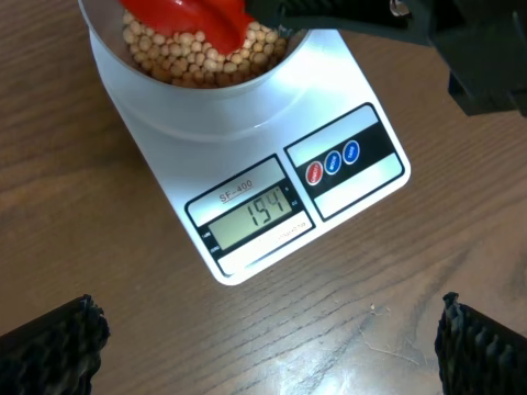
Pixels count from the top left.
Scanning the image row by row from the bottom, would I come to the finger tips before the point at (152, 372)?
no
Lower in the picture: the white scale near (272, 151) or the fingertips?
the fingertips
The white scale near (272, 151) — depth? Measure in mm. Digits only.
230
